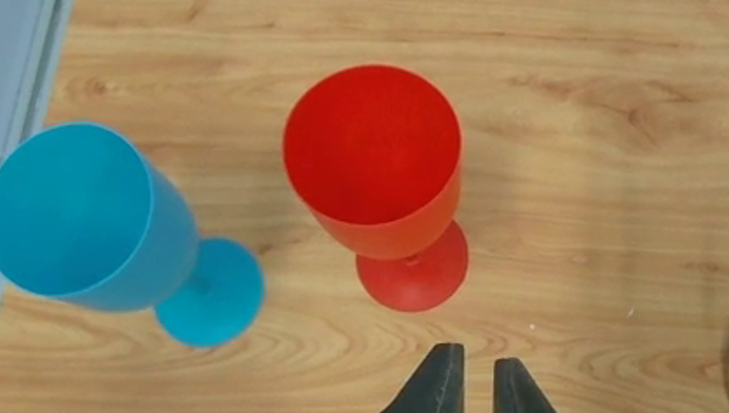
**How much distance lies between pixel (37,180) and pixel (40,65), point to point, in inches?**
10.5 inches

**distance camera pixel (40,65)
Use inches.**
24.6 inches

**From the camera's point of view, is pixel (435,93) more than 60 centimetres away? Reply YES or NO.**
NO

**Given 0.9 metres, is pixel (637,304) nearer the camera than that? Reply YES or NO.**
YES

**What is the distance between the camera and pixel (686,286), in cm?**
46.2 centimetres

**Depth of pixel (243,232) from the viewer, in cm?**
53.0 centimetres

